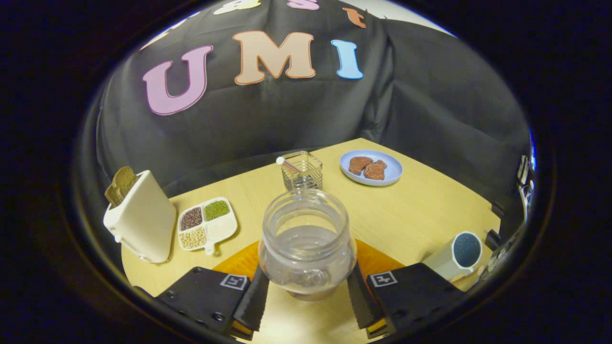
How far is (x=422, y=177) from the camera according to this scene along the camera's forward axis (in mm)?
450

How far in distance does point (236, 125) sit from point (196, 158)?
0.678 feet

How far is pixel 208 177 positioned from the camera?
1.724ft

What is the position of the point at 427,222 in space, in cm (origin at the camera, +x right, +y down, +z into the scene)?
(27.9, 12.3, 28.2)

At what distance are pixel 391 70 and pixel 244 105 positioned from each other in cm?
102.9

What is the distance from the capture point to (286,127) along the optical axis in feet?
1.959

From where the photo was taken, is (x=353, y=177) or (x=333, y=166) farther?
(x=333, y=166)

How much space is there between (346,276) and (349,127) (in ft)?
2.551

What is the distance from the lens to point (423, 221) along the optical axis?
28.8cm

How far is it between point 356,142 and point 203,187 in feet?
2.158

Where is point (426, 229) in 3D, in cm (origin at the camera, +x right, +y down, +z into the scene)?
(26.4, 13.5, 26.5)

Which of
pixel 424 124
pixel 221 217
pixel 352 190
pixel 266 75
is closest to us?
pixel 221 217

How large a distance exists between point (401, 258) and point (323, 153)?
46.8cm

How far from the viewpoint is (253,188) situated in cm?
39.4

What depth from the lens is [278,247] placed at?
0.085m

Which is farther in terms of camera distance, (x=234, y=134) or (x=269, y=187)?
(x=234, y=134)

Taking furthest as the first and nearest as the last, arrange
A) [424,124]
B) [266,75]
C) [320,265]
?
[424,124]
[266,75]
[320,265]

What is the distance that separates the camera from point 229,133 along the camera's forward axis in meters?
0.489

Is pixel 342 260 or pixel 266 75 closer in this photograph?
pixel 342 260

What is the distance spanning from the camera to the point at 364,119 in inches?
30.69

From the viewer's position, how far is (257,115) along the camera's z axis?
1.676 feet

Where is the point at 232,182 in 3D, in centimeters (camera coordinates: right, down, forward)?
(-22.5, 1.6, 41.4)

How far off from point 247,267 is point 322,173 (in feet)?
1.282
